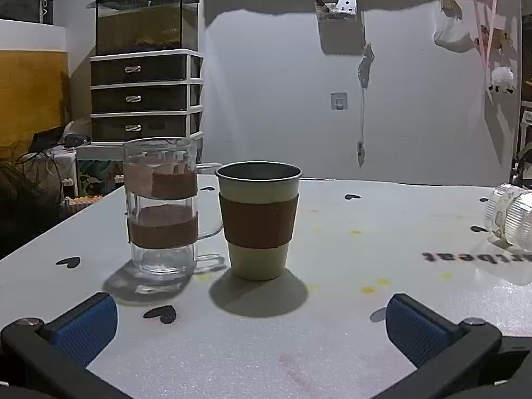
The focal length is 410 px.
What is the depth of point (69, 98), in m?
1.447
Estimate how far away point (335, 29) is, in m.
1.236
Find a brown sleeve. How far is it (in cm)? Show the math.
Location: (258, 221)
Edge pixels: (222, 221), (293, 222)
Size in pixels = √((293 − 222)² + (222 − 221)²) = 71 px
Physical size ≈ 6.6 cm
Depth = focal length × physical size / size in pixels = 410 × 6.6 / 71 = 38.1 cm
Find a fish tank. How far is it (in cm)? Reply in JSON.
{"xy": [146, 25], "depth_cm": 115.8}
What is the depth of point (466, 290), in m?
0.360
